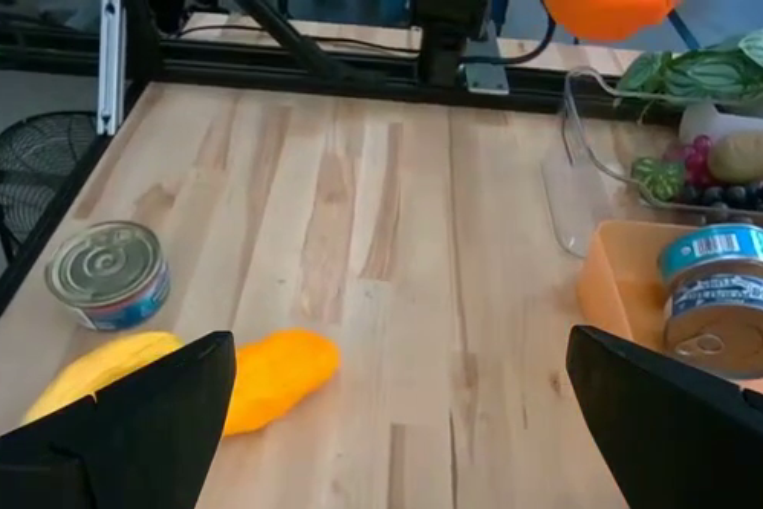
**If the camera had to dodge the orange bin @ column 641, row 239, which way should it dodge, left or right?**
Left.

**If the image were rotated by four quarter turns, would the orange bin @ column 641, row 239 sit on the left or right?**
Right.

